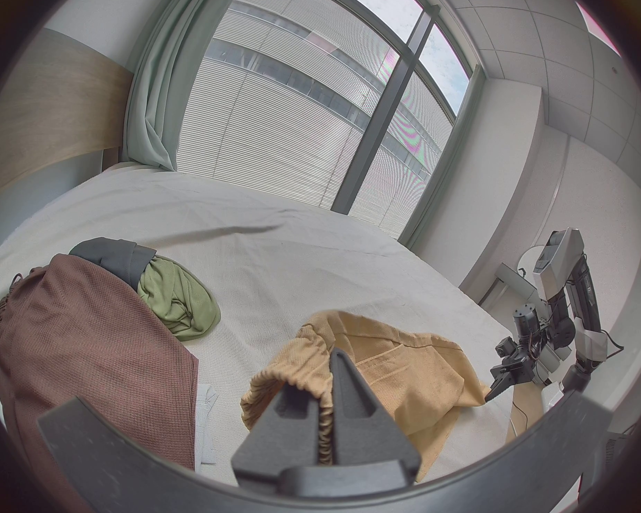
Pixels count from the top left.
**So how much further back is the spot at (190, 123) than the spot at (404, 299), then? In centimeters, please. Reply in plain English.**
The spot at (190, 123) sits 17.6 centimeters further back.

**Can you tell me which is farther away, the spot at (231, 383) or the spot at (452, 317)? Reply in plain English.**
The spot at (452, 317) is deeper.

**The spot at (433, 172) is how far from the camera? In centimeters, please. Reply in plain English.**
Somewhere near 168.6 centimeters.

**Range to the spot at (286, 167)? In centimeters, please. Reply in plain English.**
The camera is 115.4 centimeters from the spot at (286, 167).

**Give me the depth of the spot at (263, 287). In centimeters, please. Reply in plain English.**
33.7 centimeters.

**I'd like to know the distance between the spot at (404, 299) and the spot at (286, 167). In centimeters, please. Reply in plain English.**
Close to 110.0 centimeters.

